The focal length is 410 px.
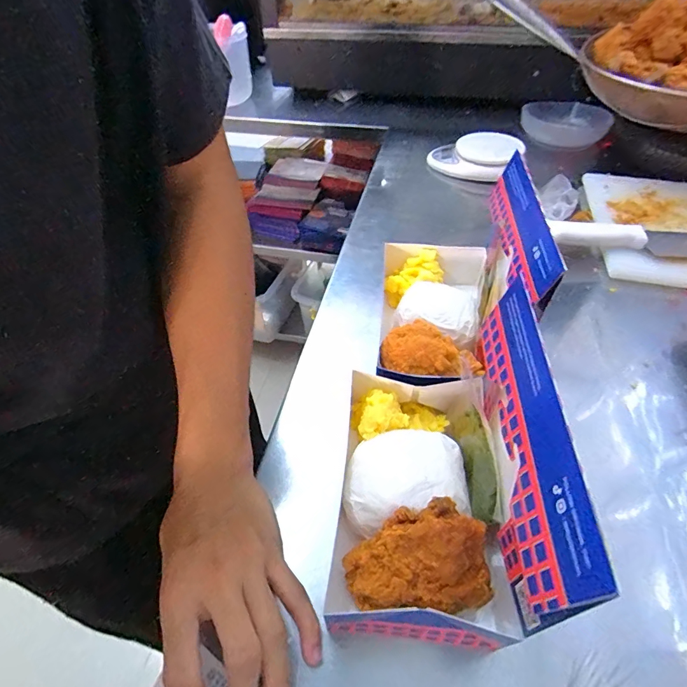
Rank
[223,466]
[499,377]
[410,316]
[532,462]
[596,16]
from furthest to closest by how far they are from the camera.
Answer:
[596,16] → [410,316] → [223,466] → [499,377] → [532,462]

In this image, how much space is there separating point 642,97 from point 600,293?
1.000ft

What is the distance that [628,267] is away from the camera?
49.1 cm

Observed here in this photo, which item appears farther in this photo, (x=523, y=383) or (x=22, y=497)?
(x=22, y=497)

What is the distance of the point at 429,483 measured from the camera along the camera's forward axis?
287 mm

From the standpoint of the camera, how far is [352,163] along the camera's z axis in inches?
52.17

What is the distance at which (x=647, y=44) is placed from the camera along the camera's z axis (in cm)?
62.5

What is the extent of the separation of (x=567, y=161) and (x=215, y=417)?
2.686 feet

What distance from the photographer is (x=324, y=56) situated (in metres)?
0.93

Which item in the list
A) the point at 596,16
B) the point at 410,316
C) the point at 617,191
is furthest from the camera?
the point at 596,16

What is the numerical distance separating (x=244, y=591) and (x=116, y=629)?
207 mm

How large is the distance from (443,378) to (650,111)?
55.7cm

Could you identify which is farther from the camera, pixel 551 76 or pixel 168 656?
pixel 551 76

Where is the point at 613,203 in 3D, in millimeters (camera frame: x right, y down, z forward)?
(382, -199, 580)

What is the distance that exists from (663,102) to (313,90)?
705 mm

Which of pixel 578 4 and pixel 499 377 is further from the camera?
pixel 578 4

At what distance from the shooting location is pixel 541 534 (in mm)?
183

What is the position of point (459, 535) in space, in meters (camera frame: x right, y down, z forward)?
(0.071, 0.117, 0.250)

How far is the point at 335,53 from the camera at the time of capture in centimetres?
92.2

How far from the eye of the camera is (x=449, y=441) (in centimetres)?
32.7

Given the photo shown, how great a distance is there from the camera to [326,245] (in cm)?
109.6

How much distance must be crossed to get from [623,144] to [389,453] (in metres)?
0.70

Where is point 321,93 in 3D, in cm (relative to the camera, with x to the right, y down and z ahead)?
(-5.2, -58.9, 96.6)
